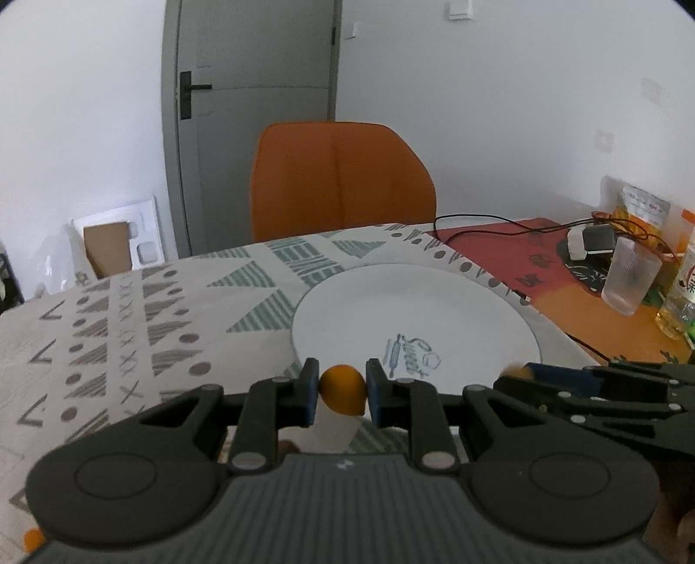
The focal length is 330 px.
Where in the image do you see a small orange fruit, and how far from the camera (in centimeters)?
(342, 387), 12.8 centimeters

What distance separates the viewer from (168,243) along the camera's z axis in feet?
4.73

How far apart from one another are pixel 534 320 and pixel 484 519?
0.32m

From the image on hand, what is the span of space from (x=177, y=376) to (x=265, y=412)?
18.7 centimetres

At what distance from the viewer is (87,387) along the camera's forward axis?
0.652ft

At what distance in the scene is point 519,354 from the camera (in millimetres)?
237

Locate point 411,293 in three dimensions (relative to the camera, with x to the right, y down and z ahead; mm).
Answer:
(67, 3, 319)

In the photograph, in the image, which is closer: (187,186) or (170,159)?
(170,159)

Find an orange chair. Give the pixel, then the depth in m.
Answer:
(338, 181), 0.738 m

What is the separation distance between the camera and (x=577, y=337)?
0.31 metres

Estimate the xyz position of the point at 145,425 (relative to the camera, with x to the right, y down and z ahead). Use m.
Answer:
(-0.049, 0.033, 0.064)

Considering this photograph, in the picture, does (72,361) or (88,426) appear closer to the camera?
(88,426)

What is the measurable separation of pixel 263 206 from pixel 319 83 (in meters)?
1.22

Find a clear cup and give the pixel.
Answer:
[630,281]

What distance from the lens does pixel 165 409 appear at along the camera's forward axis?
76 mm

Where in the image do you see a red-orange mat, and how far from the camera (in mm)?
(499,255), 480 mm

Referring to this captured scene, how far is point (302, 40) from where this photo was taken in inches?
48.77

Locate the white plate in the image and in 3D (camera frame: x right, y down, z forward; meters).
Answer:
(412,312), at (0.066, 0.022, 0.310)

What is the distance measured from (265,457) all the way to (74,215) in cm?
168.8

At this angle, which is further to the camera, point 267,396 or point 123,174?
point 123,174

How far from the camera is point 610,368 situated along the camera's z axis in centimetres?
14.4

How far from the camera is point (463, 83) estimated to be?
0.84 meters

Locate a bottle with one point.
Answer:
(682, 299)
